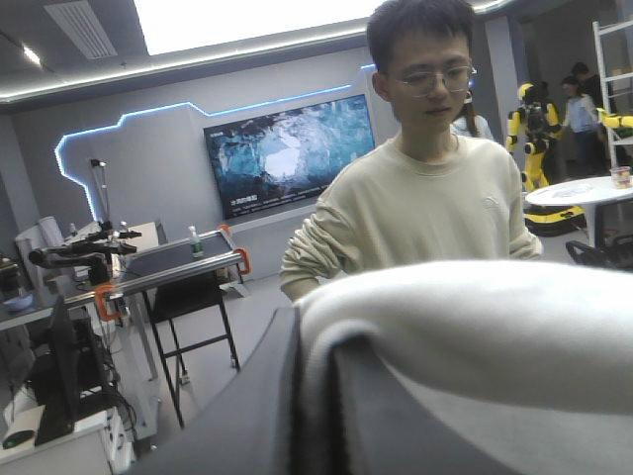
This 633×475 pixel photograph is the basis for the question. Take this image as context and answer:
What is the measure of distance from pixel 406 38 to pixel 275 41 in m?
4.267

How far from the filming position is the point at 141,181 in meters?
5.007

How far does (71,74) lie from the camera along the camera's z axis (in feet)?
15.022

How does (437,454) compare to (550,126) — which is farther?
(550,126)

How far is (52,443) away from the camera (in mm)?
2037

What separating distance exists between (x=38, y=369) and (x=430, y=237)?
2541 millimetres

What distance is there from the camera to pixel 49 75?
4.515 meters

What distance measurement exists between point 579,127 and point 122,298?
3.934 m

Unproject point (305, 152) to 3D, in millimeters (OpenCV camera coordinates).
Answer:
(-77, -637, 5148)

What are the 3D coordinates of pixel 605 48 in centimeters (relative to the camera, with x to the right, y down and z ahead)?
(255.2, -143.1, 430.2)

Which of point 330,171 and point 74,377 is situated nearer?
point 74,377

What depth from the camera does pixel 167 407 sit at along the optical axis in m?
3.452

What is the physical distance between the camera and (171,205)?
505.6 cm

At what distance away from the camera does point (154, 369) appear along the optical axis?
369.2 centimetres

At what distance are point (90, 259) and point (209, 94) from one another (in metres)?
2.873

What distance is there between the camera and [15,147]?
4.781 meters
